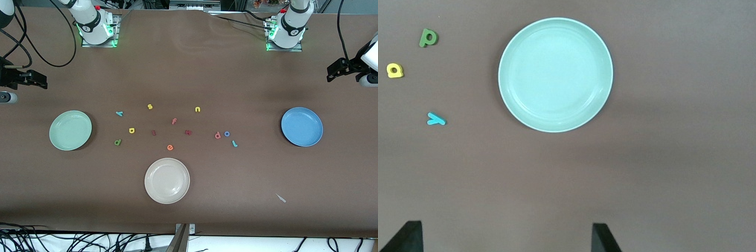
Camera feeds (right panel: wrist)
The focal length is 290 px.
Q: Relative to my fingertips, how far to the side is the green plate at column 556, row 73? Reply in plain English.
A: The left-right offset of the green plate at column 556, row 73 with respect to the end effector is 6.3 cm to the right.
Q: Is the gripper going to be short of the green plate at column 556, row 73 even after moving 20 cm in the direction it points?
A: yes
